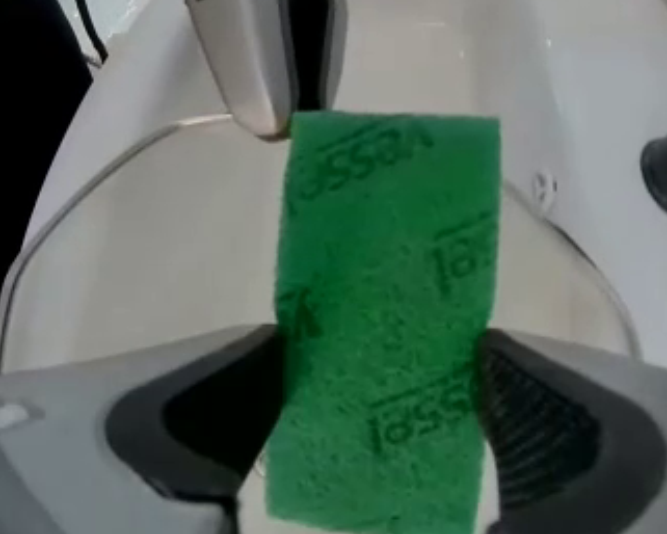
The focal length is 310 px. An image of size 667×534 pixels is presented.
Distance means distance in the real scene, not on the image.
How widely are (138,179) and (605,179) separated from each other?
0.850ft

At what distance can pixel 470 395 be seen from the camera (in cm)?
11.0

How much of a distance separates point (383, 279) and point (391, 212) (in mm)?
23

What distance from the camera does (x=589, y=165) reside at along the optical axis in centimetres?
12.0

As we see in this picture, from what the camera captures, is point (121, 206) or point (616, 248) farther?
point (121, 206)

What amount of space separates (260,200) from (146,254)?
9.9 cm

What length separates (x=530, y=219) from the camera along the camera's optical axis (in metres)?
0.158

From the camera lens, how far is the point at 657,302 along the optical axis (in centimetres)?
10.2

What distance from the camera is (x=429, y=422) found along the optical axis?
11.4 centimetres

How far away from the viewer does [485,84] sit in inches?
8.59

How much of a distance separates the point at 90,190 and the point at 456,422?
0.216 metres

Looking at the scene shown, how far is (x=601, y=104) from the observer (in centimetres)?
12.0

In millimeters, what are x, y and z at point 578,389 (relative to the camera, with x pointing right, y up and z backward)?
(55, -33, -63)

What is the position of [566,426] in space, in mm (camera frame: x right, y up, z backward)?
(53, -42, -64)

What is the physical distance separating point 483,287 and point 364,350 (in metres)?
0.047

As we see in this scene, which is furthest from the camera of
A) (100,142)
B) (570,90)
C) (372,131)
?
(100,142)

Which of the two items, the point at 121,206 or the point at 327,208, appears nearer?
the point at 327,208

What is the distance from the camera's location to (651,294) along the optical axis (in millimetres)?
104

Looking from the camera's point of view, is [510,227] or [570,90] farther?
[510,227]

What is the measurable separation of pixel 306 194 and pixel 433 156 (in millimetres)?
47

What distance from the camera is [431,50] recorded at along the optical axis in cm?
24.3

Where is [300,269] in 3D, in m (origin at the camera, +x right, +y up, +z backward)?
(-0.012, -0.001, -0.114)

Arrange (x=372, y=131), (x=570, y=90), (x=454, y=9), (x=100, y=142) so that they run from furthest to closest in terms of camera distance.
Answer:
(x=454, y=9) → (x=100, y=142) → (x=570, y=90) → (x=372, y=131)
